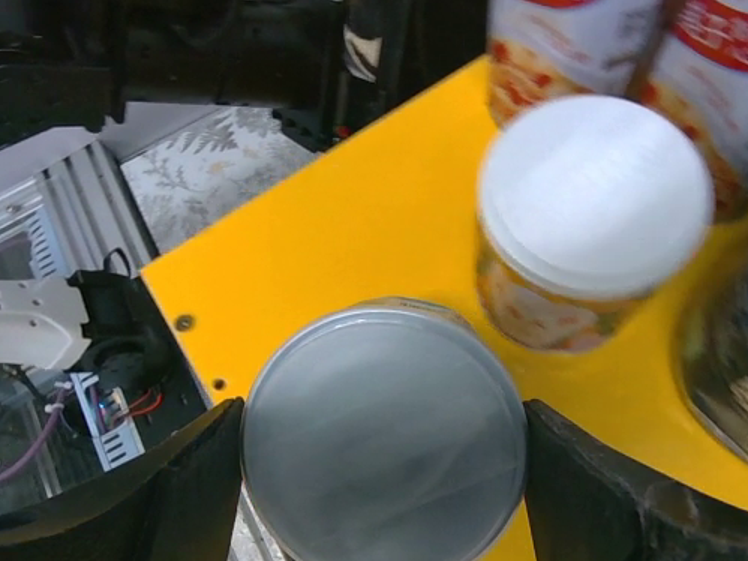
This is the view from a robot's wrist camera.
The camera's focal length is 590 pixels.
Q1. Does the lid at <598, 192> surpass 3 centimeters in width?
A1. yes

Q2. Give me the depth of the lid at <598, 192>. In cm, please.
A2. approx. 17.0 centimeters

